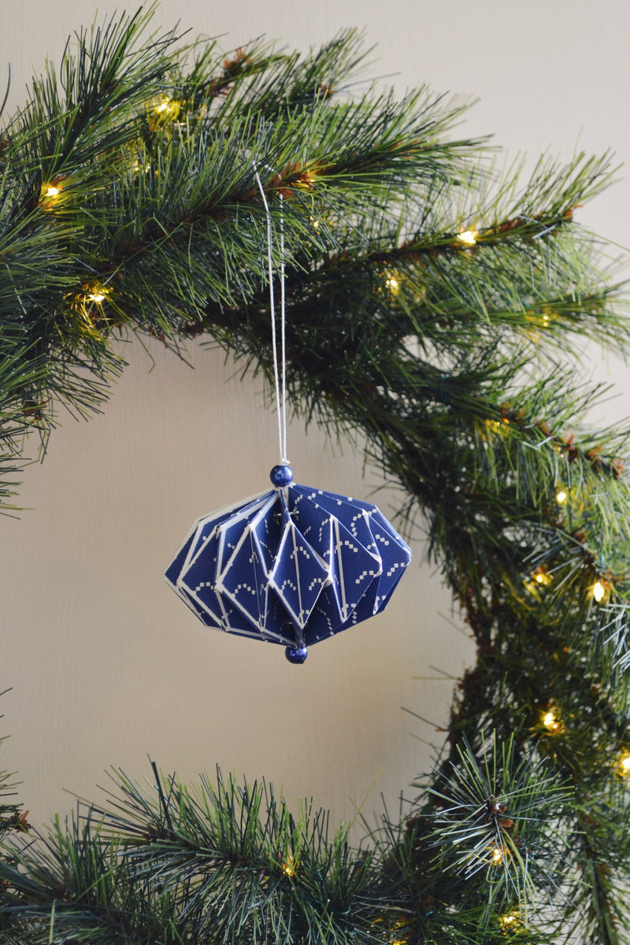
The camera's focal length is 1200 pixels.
* **the origami ornament at 290,551 depth value:** 31.6 cm.
* **depth of the surface at 79,306:** 33.6 cm.
* **range to the surface at 235,317:** 39.5 cm.
* **nearer to lens (the surface at 607,752 / the surface at 78,131):** The surface at 78,131.
